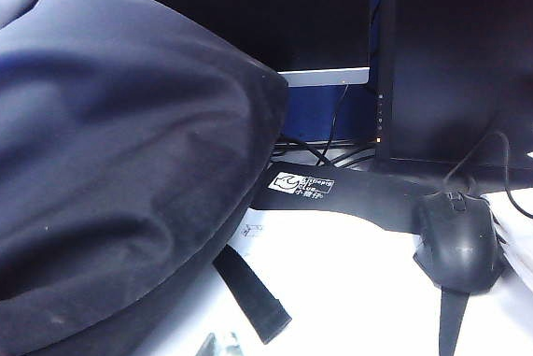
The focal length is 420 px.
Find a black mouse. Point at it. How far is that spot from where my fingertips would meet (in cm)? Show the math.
Where the fingertips would meet: pixel (220, 336), depth ≈ 9.6 cm
Black mouse: pixel (455, 242), depth ≈ 35.5 cm
Forward = object depth - fingertip depth = 35.5 - 9.6 = 25.9 cm
Right of the fingertips ≈ 17.2 cm
Down from the fingertips ≈ 2.3 cm
Total distance = √(forward² + right² + down²) = √(25.9² + 17.2² + 2.3²) = 31.2 cm
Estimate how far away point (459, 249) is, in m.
0.352
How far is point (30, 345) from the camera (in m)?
0.202
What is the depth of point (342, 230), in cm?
41.0
